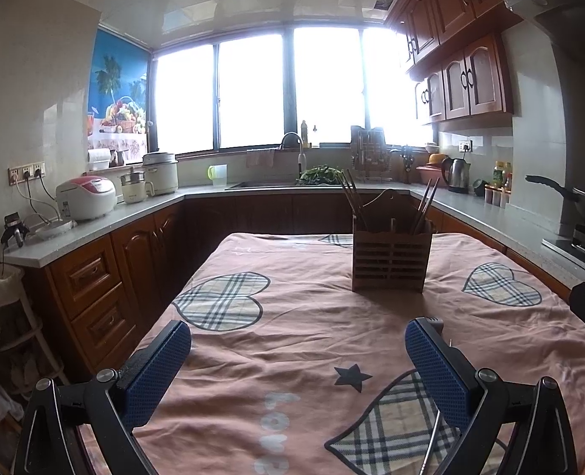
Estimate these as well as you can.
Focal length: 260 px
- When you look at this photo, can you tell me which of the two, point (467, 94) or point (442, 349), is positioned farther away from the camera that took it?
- Point (467, 94) lies farther out.
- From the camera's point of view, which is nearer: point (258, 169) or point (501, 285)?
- Point (501, 285).
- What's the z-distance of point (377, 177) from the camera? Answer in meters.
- About 1.82 m.
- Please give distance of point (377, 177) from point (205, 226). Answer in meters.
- About 1.25 m, straight-line.
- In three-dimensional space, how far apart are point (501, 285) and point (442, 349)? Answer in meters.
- Close to 0.52 m.
